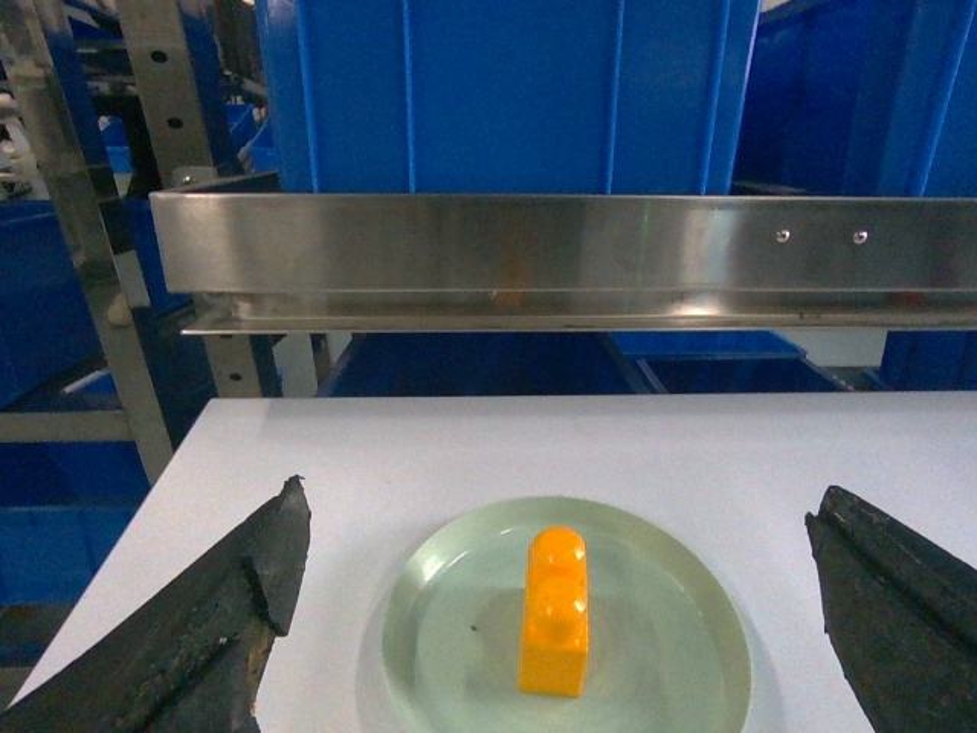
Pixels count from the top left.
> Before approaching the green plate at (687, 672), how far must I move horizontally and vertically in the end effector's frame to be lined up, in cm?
It's 8.6 centimeters to the right and 21.0 centimeters down.
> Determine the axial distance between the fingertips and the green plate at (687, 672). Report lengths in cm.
I'd say 11.3 centimeters.
